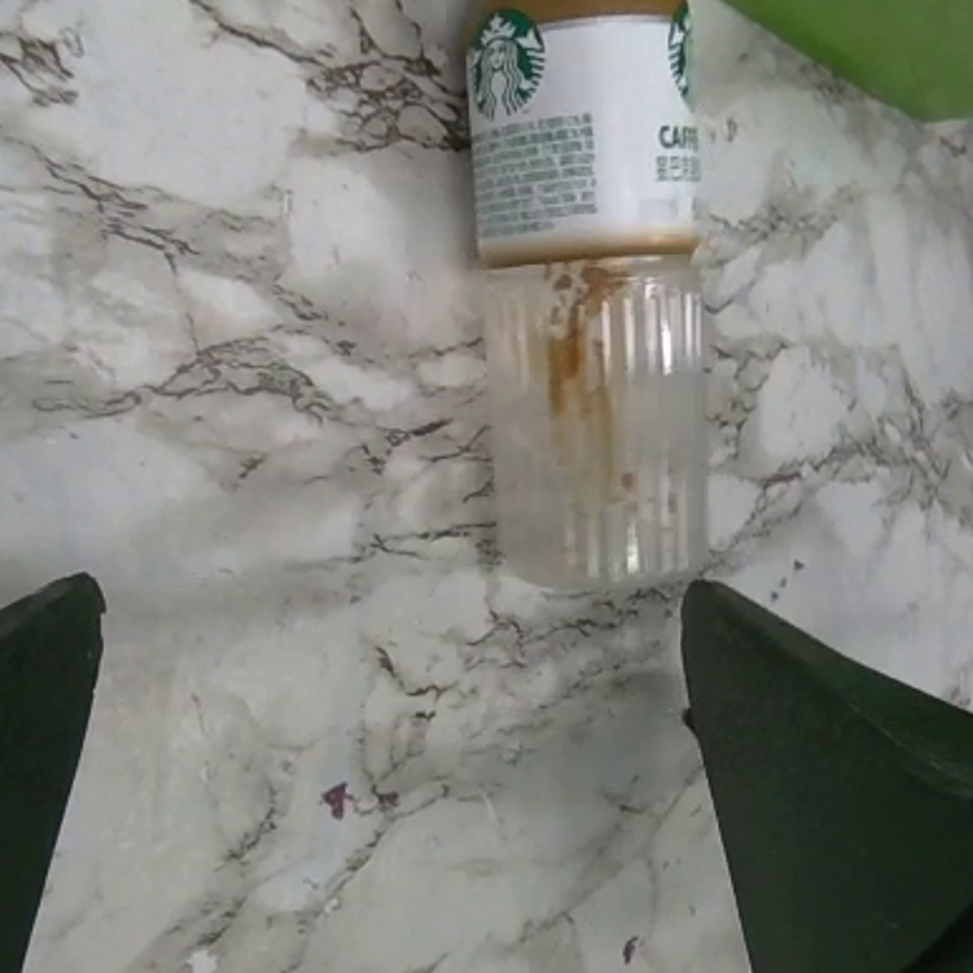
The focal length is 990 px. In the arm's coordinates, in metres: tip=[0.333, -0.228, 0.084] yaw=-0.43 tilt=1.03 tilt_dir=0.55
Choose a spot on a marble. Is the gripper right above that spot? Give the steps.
Marble: pixel (41, 177)
Where the gripper would land: (161, 550)
Offset right in the image: about -0.024 m
Offset up in the image: about 0.071 m
Image right, in the arm's axes = (cos(yaw), sin(yaw)) = (cos(-0.43), sin(-0.43)) = (0.909, -0.417)
Image up, in the arm's axes = (-sin(yaw), cos(yaw)) = (0.417, 0.909)
Move = offset right * image right + offset up * image up = -0.024 * (0.909, -0.417) + 0.071 * (0.417, 0.909) = (0.008, 0.075) m
New position = tip + move = (0.333, -0.228) + (0.008, 0.075) = (0.341, -0.153) m
Length of the move = sqrt(0.008^2 + 0.075^2) = 0.075 m
Lined up (within 0.02 m)? 0.075 >= 0.02, so no
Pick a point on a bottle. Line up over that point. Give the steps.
Bottle: pixel (586, 149)
Where the gripper would land: (161, 550)
Offset right in the image: about 0.079 m
Offset up in the image: about 0.085 m
Image right, in the arm's axes = (cos(yaw), sin(yaw)) = (cos(-0.43), sin(-0.43)) = (0.909, -0.417)
Image up, in the arm's axes = (-sin(yaw), cos(yaw)) = (0.417, 0.909)
Move = offset right * image right + offset up * image up = 0.079 * (0.909, -0.417) + 0.085 * (0.417, 0.909) = (0.107, 0.044) m
New position = tip + move = (0.333, -0.228) + (0.107, 0.044) = (0.440, -0.184) m
Length of the move = sqrt(0.107^2 + 0.044^2) = 0.116 m
Already lined up (within 0.02 m)? 0.116 >= 0.02, so no
